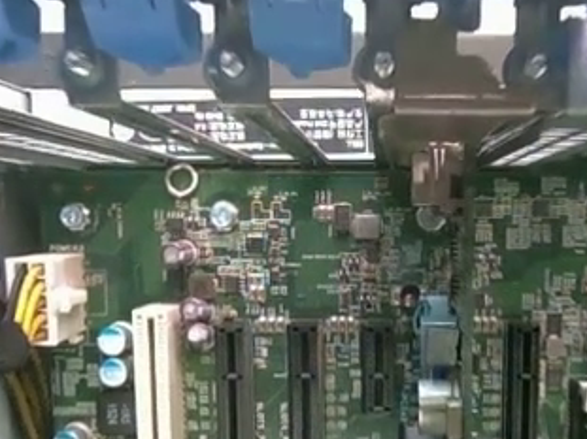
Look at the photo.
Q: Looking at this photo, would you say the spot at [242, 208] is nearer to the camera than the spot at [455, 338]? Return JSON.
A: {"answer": false}
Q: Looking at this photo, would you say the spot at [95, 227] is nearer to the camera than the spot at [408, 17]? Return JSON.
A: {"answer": false}
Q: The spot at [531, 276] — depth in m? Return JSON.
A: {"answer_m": 0.205}
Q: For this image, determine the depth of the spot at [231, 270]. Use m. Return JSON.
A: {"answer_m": 0.215}
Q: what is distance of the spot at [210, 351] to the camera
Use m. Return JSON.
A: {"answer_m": 0.215}
